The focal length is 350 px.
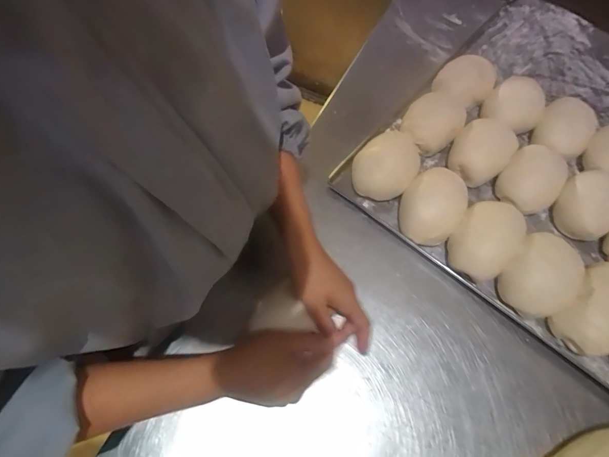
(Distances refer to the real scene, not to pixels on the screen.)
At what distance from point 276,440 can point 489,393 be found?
0.270 meters

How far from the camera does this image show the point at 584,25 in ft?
2.490

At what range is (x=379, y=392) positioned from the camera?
1.416 feet

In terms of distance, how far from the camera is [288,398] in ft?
1.216

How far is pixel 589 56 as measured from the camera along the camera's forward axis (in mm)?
722

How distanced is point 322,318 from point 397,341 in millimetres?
132

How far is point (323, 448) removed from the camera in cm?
40.7

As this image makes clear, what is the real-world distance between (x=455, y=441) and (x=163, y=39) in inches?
19.34

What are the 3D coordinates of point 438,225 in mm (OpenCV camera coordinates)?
(189, -5, 489)

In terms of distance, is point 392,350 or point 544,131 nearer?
point 392,350

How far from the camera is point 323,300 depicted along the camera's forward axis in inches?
15.32

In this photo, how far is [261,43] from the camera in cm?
28.7

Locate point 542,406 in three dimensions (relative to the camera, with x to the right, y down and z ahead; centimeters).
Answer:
(30.0, 22.4, 43.1)

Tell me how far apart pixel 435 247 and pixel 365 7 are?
120.0 centimetres

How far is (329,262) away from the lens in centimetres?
40.6

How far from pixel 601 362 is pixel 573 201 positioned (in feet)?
0.754

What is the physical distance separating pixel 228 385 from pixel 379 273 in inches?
9.80

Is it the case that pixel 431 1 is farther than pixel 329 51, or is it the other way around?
pixel 329 51

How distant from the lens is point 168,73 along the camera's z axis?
18.9cm

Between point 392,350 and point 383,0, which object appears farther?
point 383,0

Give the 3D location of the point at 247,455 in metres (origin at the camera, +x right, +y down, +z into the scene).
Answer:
(-0.066, 0.264, 0.407)

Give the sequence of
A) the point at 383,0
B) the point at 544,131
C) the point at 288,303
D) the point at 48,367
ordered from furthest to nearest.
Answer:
the point at 383,0 > the point at 544,131 > the point at 288,303 > the point at 48,367

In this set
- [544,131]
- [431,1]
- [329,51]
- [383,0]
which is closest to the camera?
[544,131]
